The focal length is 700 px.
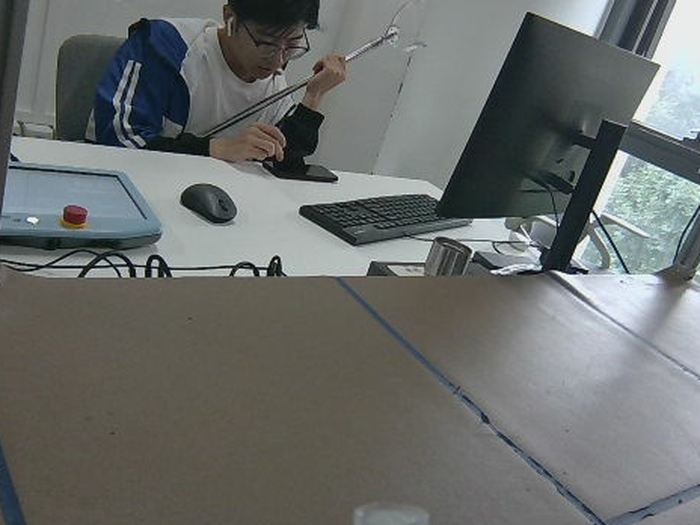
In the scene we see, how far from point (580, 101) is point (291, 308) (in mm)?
702

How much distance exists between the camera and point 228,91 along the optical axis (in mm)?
1553

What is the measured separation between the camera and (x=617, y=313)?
3.346ft

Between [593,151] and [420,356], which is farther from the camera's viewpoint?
[593,151]

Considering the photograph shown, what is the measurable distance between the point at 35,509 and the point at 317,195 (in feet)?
3.521

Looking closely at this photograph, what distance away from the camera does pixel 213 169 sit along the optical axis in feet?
4.504

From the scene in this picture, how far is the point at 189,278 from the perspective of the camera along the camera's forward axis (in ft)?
2.322

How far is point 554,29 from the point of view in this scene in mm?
1015

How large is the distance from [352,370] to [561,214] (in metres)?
0.826

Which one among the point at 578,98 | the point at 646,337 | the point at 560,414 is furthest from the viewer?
the point at 578,98

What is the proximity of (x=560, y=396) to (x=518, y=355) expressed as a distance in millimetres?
75

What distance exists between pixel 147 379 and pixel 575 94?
0.880 m

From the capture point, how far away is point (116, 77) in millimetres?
1459

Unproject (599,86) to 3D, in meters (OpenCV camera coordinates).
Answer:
(0.422, -0.298, 1.189)

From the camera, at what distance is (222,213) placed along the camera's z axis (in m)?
1.139

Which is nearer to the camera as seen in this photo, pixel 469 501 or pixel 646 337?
pixel 469 501

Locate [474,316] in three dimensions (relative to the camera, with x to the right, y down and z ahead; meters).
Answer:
(0.150, 0.065, 0.850)

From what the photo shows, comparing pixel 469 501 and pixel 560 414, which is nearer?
pixel 469 501

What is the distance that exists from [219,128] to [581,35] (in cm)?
80.8

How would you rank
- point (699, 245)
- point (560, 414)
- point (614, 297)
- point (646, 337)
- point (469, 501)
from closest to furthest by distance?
point (469, 501) → point (560, 414) → point (646, 337) → point (614, 297) → point (699, 245)

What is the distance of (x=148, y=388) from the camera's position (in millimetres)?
530

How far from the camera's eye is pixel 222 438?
504 mm

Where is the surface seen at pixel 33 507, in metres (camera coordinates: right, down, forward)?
(-0.180, 0.140, 0.399)
